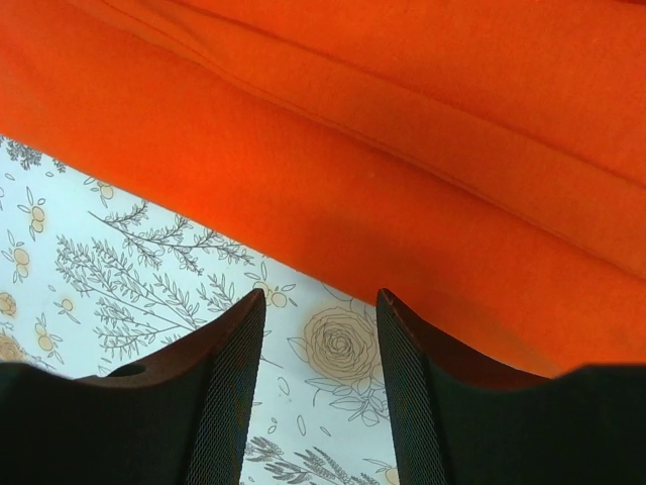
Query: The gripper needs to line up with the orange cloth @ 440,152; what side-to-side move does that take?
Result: right: 46 millimeters
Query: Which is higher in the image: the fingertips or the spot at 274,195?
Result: the spot at 274,195
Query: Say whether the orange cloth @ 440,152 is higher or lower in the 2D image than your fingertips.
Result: higher
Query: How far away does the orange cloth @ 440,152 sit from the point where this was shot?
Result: 151 millimeters
